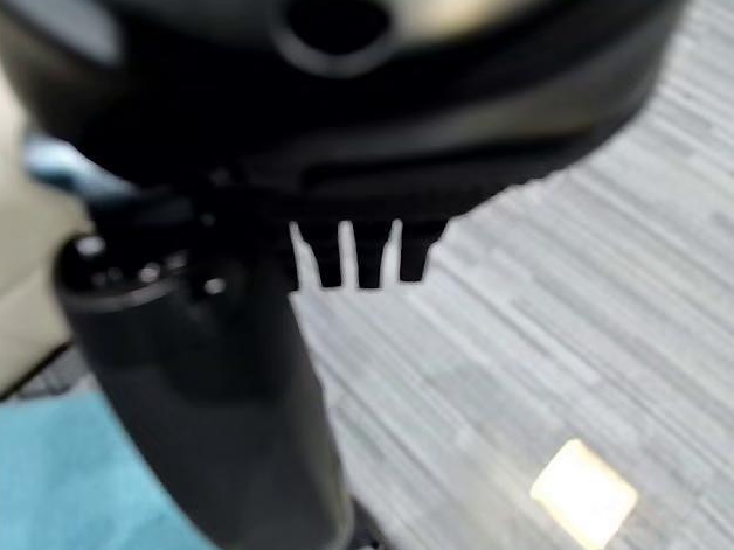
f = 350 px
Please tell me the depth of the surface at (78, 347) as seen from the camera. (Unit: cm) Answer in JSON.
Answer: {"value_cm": 6.7}
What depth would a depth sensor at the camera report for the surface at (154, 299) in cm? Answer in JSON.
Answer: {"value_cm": 6.4}
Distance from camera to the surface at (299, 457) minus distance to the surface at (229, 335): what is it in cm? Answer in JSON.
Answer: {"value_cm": 2.0}
